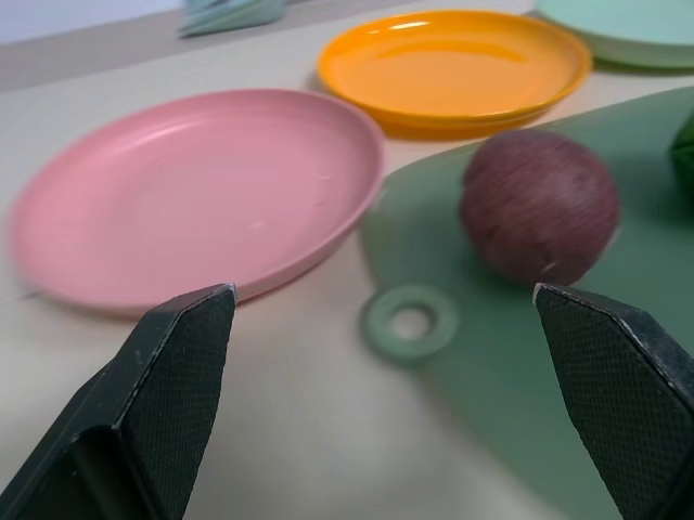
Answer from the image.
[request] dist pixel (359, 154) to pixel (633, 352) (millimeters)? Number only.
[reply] 204
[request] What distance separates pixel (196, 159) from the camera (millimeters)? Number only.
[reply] 276
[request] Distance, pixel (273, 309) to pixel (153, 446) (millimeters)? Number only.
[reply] 123
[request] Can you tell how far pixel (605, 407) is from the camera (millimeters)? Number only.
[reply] 74
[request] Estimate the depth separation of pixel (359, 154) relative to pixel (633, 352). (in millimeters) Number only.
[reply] 185
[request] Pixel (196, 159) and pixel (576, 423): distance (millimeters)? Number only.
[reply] 259
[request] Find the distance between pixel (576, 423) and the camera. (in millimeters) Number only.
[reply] 84
